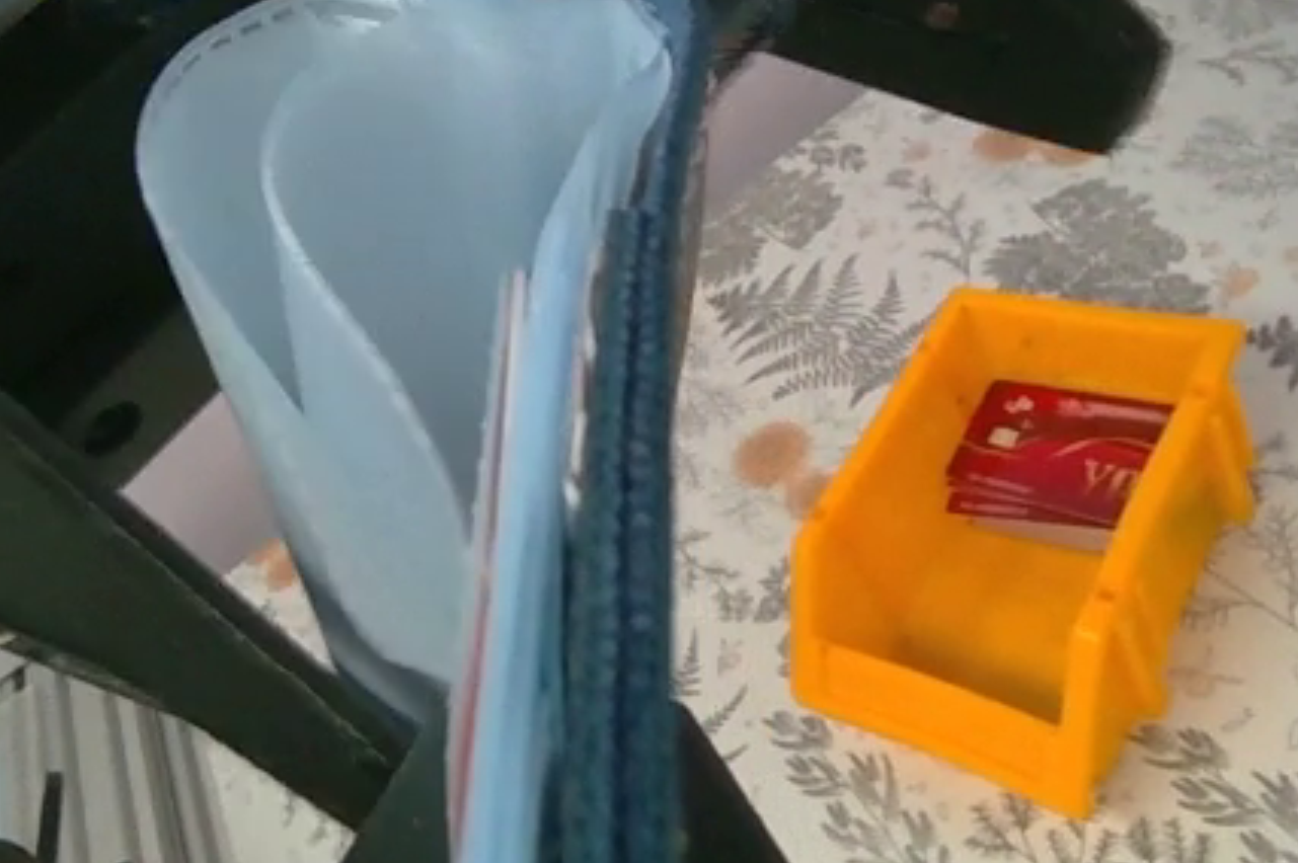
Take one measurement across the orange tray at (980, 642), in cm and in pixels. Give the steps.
Real span ≈ 18.1 cm
Edge pixels: (925, 748), (1120, 310)
Apparent span = √((1120 - 925)² + (748 - 310)²) = 479 px
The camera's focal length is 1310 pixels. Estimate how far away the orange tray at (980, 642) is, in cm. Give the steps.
Depth = focal length × real span / apparent span = 1310 × 18.1 / 479 = 49.5 cm
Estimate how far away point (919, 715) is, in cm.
46.9
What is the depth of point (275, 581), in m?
0.765
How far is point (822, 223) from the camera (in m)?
0.758
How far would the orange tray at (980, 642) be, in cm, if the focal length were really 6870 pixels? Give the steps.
Depth = focal length × real span / apparent span = 6870 × 18.1 / 479 = 259.6 cm
